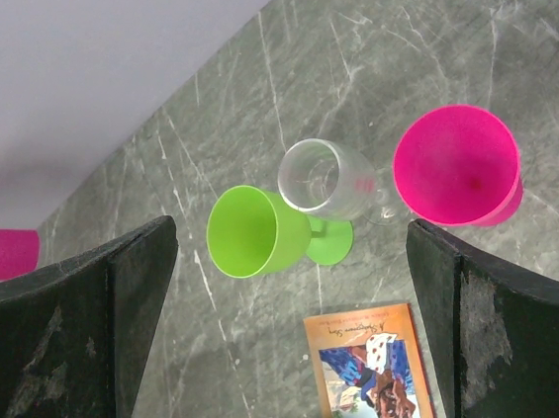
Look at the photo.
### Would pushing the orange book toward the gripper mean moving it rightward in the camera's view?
No

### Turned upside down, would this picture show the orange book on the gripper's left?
Yes

